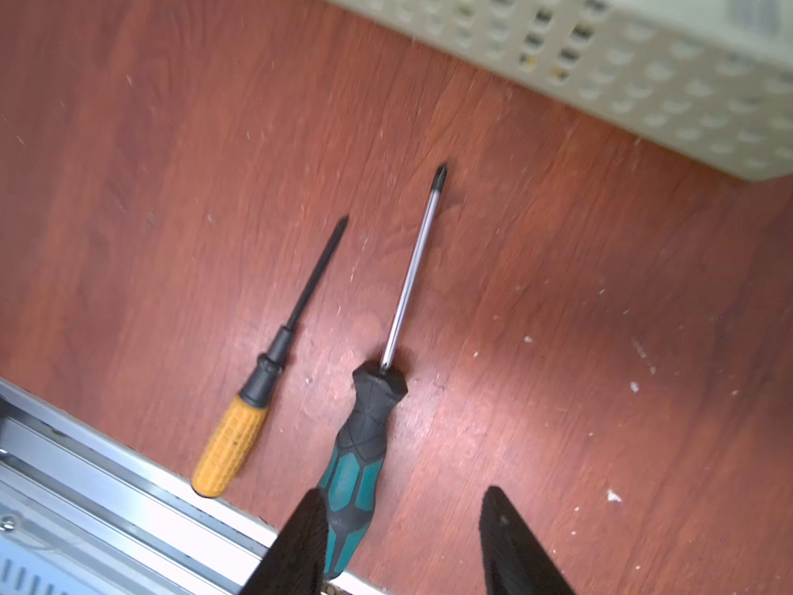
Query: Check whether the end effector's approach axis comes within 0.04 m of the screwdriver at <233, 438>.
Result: no
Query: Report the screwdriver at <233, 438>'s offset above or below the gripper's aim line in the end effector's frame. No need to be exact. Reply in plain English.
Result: For the arm to point straight at the screwdriver at <233, 438>, its up/down shift in the gripper frame is 2 in down.
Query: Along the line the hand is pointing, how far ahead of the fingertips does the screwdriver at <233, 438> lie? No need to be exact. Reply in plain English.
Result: In the pointing direction, the distance still to close between the jaws and the screwdriver at <233, 438> is 3 in.
